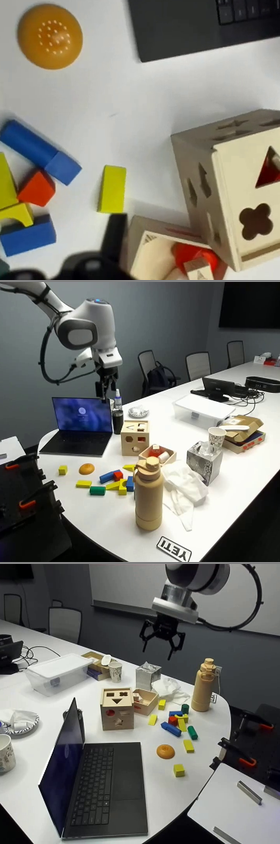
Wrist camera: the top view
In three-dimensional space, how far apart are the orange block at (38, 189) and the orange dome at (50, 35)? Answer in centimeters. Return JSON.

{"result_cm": 17.3}

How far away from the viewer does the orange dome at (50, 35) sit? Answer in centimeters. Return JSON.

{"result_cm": 42.2}

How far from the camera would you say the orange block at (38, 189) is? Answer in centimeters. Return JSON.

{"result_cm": 45.5}

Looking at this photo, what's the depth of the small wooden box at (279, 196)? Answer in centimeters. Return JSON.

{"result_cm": 44.4}

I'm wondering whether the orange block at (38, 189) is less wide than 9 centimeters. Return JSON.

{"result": true}

